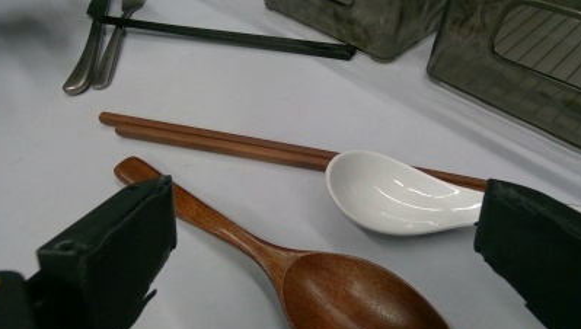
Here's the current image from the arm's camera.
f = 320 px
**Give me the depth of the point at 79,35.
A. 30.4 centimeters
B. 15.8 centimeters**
A.

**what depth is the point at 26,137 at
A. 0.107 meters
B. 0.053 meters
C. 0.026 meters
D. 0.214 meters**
D.

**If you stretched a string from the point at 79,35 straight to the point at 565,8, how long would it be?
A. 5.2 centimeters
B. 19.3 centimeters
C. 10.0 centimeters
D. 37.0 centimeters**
D.

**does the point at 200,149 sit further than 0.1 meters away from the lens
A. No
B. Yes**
B.

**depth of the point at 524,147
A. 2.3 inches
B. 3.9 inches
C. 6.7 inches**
C.

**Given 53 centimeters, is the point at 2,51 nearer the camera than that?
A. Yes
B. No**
A.

